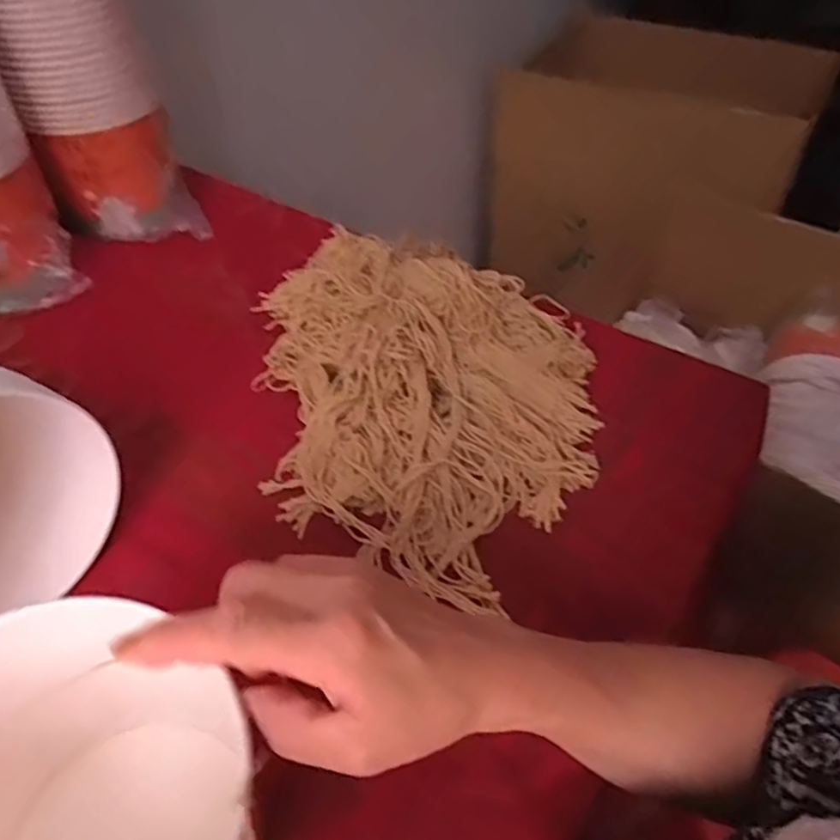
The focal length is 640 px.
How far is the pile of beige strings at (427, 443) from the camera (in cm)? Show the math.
Endpoints: (437, 247), (437, 600)
Actual size ≈ 28.6 cm
Apparent size = 600 - 247 = 353 px
Depth = focal length * actual size / apparent size = 640 * 28.6 / 353 = 51.9 cm
